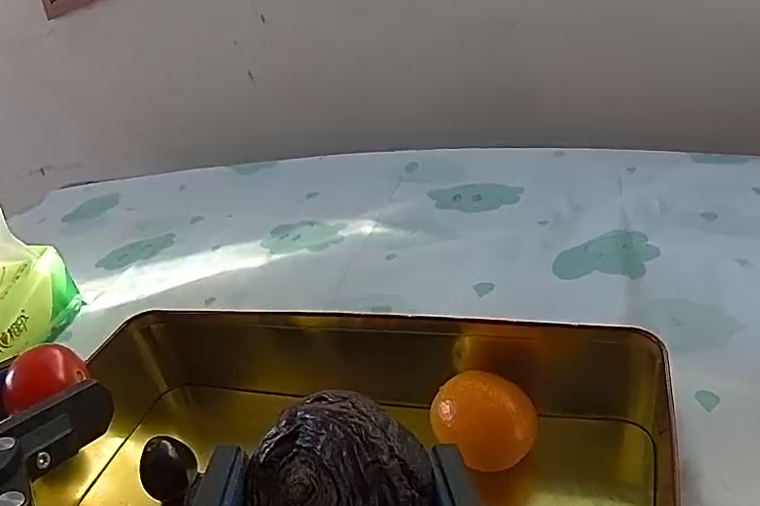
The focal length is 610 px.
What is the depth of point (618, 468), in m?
0.205
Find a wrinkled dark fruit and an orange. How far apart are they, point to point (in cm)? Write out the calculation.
Wrinkled dark fruit: pixel (340, 484), depth ≈ 10.3 cm
Orange: pixel (483, 413), depth ≈ 20.9 cm
Difference across the image ≈ 5.2 cm
Depth difference = 20.9 − 10.3 = 10.6 cm
Total distance = √(difference across the image² + depth difference²) = √(5.2² + 10.6²) = 11.8 cm
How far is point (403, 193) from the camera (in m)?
0.441
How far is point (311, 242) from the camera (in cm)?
41.2
